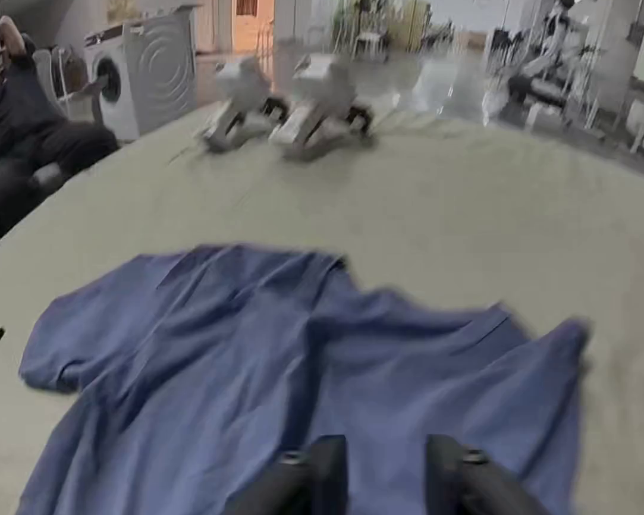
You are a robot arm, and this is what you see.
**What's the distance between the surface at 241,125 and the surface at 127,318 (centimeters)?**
52.7 centimeters.

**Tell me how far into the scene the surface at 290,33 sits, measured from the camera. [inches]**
223.8 inches.

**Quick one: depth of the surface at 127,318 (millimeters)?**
296 millimeters.

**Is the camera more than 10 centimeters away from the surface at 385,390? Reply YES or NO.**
YES.

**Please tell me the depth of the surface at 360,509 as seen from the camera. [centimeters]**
17.0 centimeters.

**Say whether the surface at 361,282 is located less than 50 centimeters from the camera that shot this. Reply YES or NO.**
YES.

